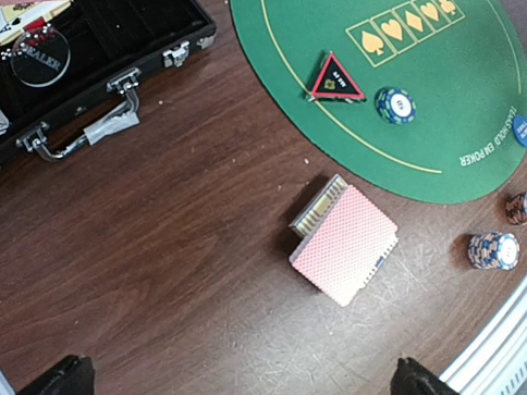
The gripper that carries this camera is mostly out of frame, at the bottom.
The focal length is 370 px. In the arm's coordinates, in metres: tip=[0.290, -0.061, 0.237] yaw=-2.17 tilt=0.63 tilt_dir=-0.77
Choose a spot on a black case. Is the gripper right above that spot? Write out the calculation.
Black case: at (125, 27)
Spot straight below the gripper: (206, 303)
Gap right in the picture ≈ -0.089 m
Gap up in the picture ≈ 0.259 m
Picture right, in the arm's axes = (cos(yaw), sin(yaw)) = (cos(-2.17), sin(-2.17)) = (-0.564, -0.826)
Picture up, in the arm's axes = (-sin(yaw), cos(yaw)) = (0.826, -0.564)
Move = gap right · picture right + gap up · picture up = -0.089 · (-0.564, -0.826) + 0.259 · (0.826, -0.564) = (0.264, -0.073) m
Target = tip + move = (0.290, -0.061) + (0.264, -0.073) = (0.554, -0.134) m
Distance to move = √(0.264² + (-0.073)²) = 0.274 m
Lined up (within 0.02 m)? 0.274 ≥ 0.02, so no
